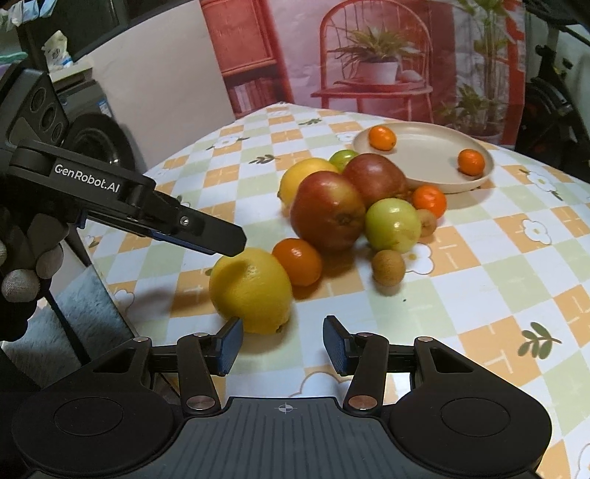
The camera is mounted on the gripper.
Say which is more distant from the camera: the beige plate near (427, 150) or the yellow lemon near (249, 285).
The beige plate
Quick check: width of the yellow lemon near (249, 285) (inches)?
2.2 inches
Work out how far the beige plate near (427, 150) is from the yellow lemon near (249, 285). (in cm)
32.9 centimeters
